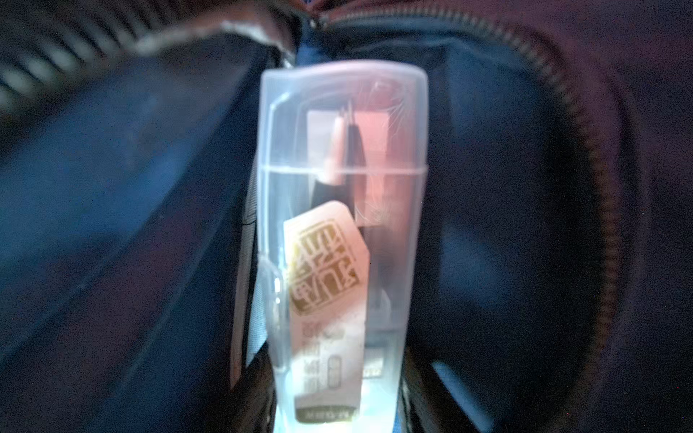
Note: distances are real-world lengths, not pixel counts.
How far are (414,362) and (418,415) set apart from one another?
0.043 ft

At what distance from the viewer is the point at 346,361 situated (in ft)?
0.266

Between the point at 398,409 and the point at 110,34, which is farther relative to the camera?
the point at 398,409

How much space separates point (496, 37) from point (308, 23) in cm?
5.6

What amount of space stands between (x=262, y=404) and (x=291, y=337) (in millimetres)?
21

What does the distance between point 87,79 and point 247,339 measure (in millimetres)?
102

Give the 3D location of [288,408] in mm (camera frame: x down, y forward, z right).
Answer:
(63, 81, -17)

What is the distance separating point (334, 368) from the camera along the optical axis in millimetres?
81

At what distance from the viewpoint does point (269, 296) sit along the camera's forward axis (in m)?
0.082

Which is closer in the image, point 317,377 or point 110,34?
point 110,34

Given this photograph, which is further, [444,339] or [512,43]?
[444,339]

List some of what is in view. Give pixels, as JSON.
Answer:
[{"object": "translucent plastic case", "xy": [341, 224]}]

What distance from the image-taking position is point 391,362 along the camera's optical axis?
0.278 feet

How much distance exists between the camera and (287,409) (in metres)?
0.081

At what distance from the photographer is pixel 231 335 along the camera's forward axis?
0.356 feet

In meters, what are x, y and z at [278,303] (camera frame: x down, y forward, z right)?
(0.030, 0.081, -0.020)

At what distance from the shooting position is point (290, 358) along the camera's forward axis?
8.0 cm

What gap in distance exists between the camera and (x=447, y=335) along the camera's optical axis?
0.090m
